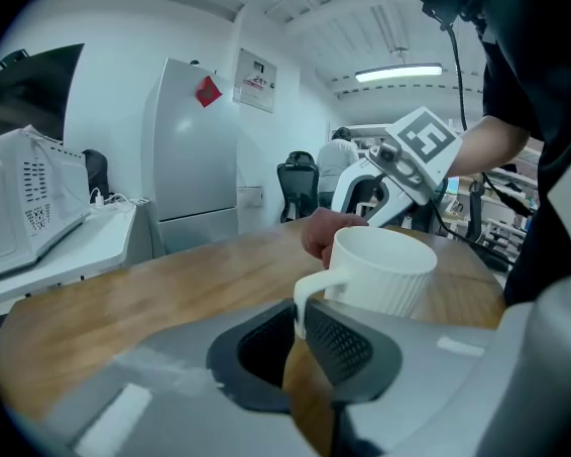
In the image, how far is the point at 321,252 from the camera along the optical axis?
0.16m

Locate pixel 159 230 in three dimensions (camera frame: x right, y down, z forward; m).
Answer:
(-0.650, 0.017, 0.673)

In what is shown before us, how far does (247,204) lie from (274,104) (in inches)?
43.38

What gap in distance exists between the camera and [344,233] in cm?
13.1

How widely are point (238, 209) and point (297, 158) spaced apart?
0.72 meters

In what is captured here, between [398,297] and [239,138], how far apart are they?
1496 millimetres

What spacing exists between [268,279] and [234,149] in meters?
0.95

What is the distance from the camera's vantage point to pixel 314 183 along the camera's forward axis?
1.31 metres

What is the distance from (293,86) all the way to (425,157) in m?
2.04

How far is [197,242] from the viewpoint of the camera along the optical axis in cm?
86.4

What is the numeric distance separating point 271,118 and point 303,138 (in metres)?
0.62

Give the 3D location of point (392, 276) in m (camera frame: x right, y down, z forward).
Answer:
(0.063, 0.030, 0.077)

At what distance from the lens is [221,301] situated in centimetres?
17.6

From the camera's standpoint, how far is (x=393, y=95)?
181.2 centimetres

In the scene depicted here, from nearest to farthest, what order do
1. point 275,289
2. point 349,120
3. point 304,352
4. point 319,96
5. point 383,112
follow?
1. point 304,352
2. point 275,289
3. point 319,96
4. point 383,112
5. point 349,120

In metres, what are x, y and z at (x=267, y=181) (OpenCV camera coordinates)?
(-0.190, -0.504, 1.574)

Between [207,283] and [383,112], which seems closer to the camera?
[207,283]

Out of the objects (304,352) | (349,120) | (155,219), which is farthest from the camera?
(349,120)

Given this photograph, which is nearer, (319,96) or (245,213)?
(245,213)

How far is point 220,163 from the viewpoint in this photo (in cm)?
85.7

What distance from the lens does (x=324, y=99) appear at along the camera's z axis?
198.1 centimetres

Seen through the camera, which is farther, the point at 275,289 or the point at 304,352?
the point at 275,289

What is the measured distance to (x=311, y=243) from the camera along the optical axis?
6.49 inches
